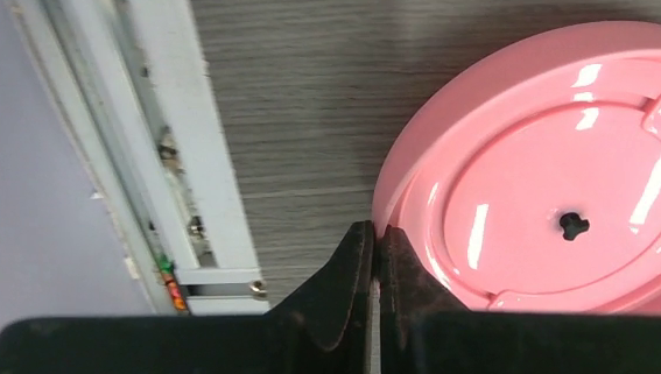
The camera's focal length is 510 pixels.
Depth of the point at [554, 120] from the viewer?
Approximately 5.0 inches.
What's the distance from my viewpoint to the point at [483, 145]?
Approximately 5.2 inches.
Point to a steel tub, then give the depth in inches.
I don't see any steel tub in this image.
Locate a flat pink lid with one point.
[599, 195]
